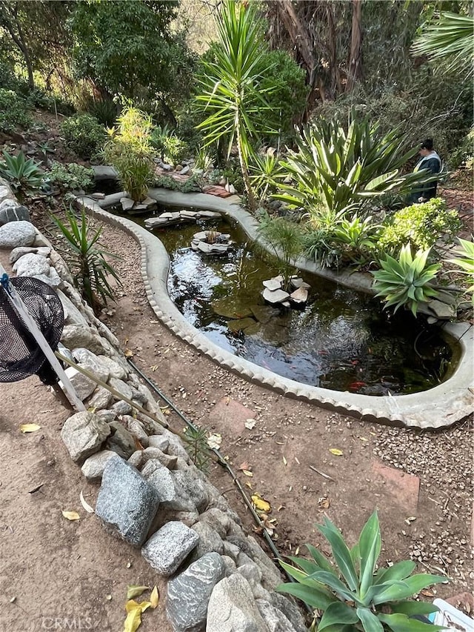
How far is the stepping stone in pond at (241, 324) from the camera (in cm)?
347.7
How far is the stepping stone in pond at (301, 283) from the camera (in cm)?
392.2
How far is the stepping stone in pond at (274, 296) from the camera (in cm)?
371.0
